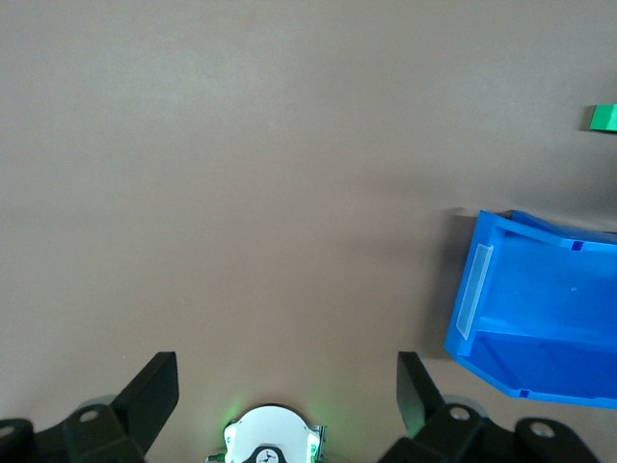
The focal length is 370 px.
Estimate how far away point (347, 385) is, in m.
0.711
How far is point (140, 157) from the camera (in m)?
0.596
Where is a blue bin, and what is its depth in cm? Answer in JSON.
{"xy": [534, 322], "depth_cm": 66.5}
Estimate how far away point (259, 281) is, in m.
0.653
